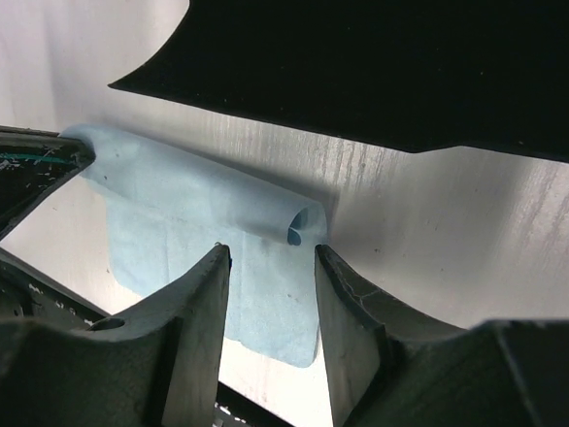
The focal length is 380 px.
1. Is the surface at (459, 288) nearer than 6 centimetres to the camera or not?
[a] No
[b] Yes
a
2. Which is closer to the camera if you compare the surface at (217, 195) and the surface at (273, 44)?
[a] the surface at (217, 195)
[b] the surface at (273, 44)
b
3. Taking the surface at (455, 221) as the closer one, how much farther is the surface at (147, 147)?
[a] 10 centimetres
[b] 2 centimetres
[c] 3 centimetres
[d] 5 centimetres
d
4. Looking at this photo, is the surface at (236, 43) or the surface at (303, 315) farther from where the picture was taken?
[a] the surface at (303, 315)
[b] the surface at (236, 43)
a
